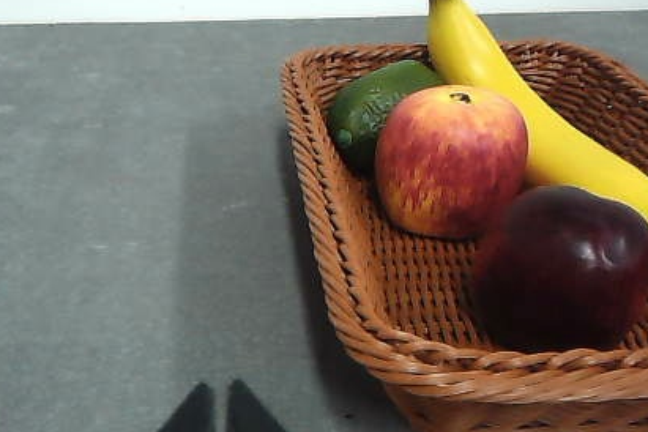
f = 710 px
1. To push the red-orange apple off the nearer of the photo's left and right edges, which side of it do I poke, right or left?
left
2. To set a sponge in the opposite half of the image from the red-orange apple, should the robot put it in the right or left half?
left
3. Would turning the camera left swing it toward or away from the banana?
away from
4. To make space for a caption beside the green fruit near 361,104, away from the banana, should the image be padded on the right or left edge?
left
